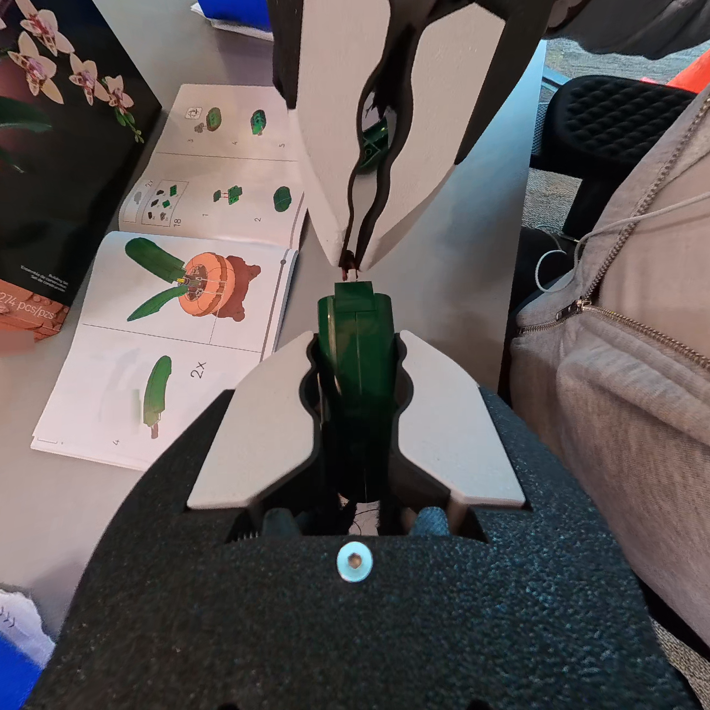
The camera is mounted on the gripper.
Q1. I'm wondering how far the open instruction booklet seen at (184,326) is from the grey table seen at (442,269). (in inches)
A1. 8.7 inches

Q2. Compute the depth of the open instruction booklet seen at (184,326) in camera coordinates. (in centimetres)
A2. 25.2 centimetres

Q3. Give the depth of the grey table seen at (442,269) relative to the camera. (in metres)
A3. 0.248 metres

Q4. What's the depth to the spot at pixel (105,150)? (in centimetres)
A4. 27.1 centimetres

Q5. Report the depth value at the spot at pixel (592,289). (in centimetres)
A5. 19.1 centimetres

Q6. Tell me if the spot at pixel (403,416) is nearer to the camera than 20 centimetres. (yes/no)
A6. yes

